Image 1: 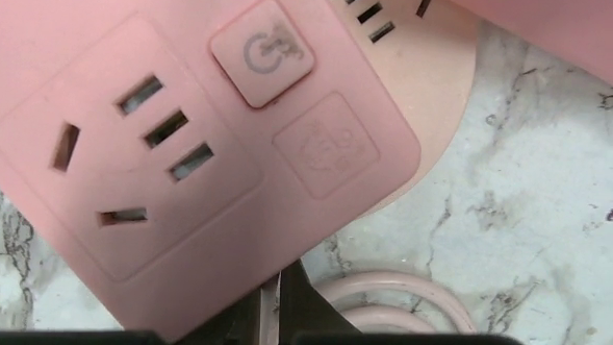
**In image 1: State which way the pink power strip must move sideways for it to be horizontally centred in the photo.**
right

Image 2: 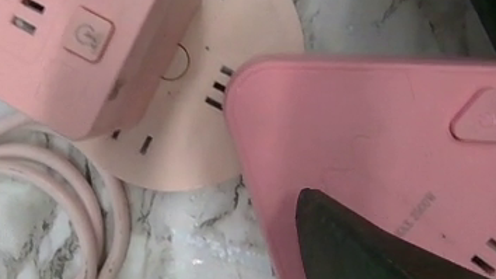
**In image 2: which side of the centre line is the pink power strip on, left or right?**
right

